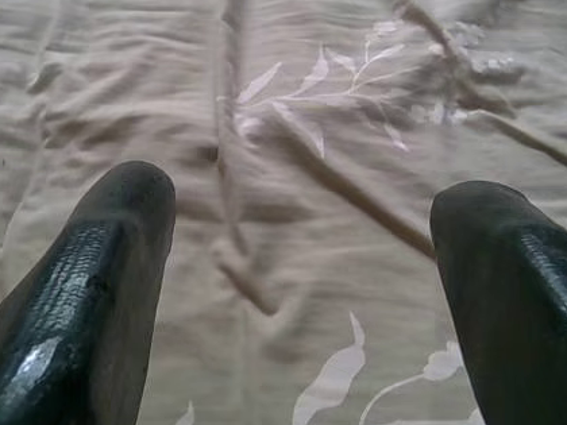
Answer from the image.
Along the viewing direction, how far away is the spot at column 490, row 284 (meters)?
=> 0.081 m
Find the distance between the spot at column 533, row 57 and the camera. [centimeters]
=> 41.4 cm
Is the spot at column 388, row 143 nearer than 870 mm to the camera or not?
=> yes
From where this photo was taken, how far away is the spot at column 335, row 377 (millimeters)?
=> 311 mm
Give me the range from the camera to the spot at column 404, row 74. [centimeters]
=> 39.5 cm
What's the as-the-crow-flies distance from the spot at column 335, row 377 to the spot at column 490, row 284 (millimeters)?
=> 244 mm
